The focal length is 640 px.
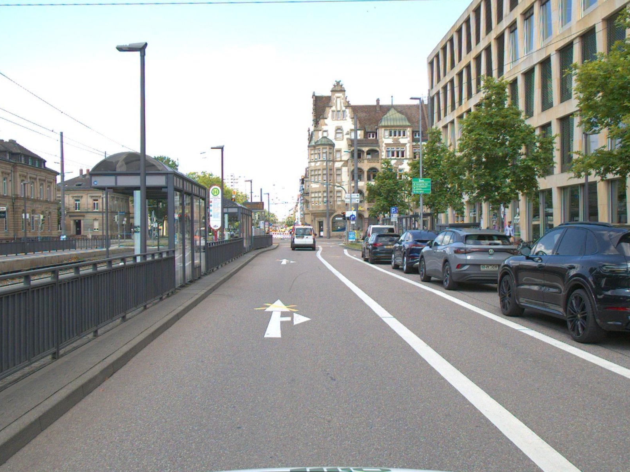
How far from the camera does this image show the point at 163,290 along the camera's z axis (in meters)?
12.6

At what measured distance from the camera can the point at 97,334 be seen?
8178 mm

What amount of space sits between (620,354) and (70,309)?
22.1ft

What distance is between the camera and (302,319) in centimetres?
1095

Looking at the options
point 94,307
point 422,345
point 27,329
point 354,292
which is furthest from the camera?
point 354,292

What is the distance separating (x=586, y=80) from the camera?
15433 mm

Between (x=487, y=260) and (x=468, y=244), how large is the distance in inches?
24.5

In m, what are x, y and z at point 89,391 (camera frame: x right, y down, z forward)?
(-2.05, 1.35, 5.78)

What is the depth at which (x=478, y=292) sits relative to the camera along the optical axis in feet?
52.5

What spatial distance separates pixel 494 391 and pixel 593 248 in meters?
4.04

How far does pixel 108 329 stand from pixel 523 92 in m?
38.3

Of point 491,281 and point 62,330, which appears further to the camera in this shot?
point 491,281

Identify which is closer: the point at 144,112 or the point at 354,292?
the point at 144,112

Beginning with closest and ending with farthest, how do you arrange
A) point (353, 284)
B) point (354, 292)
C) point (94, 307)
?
point (94, 307)
point (354, 292)
point (353, 284)

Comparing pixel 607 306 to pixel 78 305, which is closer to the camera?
pixel 78 305

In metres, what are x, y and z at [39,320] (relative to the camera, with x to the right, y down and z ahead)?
(-2.71, 0.80, 6.24)

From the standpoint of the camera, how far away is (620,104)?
15493 mm

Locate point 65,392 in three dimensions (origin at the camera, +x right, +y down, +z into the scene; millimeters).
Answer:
(-2174, 1304, 5522)

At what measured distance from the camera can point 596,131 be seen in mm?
16664

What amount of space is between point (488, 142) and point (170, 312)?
19.7 metres

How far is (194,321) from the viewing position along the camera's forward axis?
1051 cm

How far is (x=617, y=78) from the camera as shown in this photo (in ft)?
49.1

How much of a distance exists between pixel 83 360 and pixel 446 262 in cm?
1208
